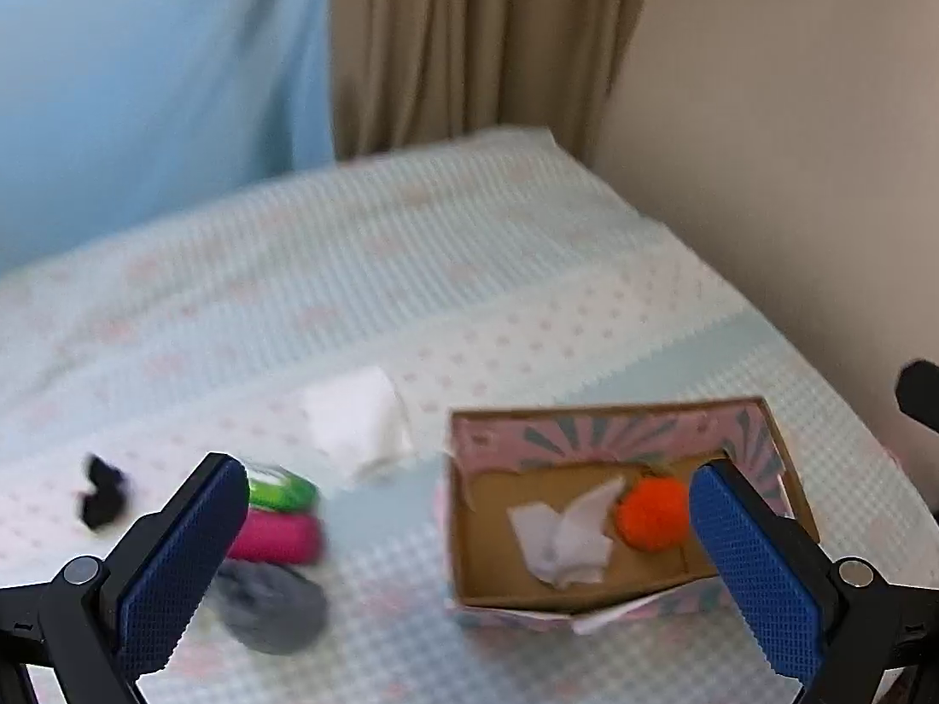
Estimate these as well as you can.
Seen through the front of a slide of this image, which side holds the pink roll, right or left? left
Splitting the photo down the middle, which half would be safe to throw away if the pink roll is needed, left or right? right
